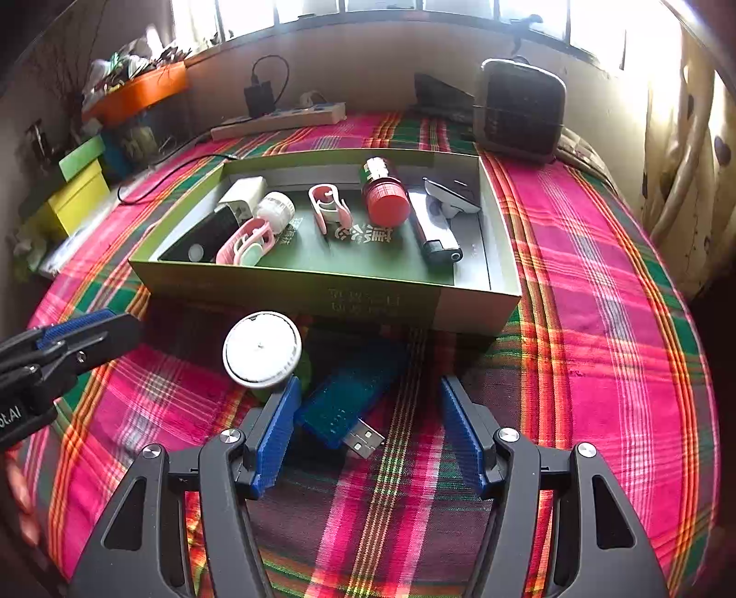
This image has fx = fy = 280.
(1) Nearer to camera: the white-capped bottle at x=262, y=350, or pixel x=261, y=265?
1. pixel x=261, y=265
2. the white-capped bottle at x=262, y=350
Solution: 2.
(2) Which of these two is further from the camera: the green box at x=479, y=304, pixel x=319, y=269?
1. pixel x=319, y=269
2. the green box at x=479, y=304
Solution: 1.
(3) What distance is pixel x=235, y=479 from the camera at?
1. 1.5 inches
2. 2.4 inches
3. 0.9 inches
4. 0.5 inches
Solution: 2.
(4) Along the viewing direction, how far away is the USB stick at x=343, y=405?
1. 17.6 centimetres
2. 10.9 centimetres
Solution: 2.
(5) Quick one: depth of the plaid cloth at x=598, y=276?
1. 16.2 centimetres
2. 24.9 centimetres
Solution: 1.
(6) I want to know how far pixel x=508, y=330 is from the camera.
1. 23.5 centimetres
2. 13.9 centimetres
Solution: 2.
